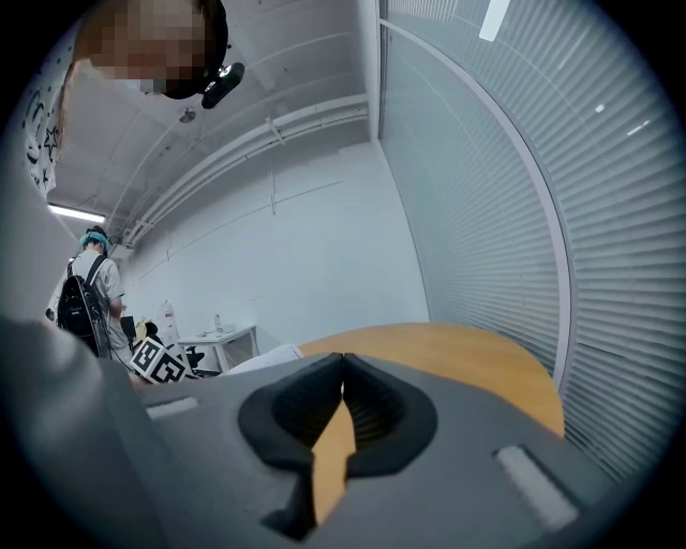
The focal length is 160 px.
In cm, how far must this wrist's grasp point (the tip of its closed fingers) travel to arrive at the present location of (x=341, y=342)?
75.8

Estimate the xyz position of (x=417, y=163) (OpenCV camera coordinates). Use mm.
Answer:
(480, -721, 886)

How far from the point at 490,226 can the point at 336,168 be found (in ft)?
6.240

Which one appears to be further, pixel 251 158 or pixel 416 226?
pixel 251 158

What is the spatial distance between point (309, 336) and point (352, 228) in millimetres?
1306

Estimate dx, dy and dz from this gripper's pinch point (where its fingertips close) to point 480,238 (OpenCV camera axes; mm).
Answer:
(563, -196, 429)

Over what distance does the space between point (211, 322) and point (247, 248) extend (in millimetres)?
1288

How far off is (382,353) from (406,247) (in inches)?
51.43

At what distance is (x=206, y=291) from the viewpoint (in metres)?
2.018

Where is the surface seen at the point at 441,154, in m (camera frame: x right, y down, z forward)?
(0.479, -0.587, 0.622)

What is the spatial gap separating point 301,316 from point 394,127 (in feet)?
6.708

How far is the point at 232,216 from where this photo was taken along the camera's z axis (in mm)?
2011

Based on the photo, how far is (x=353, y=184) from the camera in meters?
1.780

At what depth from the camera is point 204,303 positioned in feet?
6.620

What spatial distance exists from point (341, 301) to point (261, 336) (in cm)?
114.6

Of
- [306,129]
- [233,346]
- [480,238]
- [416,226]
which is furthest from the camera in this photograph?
[233,346]

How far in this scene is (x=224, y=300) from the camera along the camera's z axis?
6.418 feet

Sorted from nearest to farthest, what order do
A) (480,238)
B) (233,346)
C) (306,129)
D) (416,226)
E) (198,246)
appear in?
1. (480,238)
2. (416,226)
3. (306,129)
4. (233,346)
5. (198,246)

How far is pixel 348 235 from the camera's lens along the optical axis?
1.747 meters

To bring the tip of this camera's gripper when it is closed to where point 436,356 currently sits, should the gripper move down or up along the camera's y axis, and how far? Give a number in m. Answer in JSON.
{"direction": "down", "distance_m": 0.218}

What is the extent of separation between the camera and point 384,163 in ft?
4.923

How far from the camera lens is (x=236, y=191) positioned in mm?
2037

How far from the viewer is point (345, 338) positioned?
85.3 centimetres

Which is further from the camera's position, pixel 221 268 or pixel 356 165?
pixel 221 268

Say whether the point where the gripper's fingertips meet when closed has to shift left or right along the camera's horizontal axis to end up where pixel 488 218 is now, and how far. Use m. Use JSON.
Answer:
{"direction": "right", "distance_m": 0.541}

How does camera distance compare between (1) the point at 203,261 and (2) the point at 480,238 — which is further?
(1) the point at 203,261

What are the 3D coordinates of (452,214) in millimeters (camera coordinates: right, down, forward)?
(546, -295, 697)
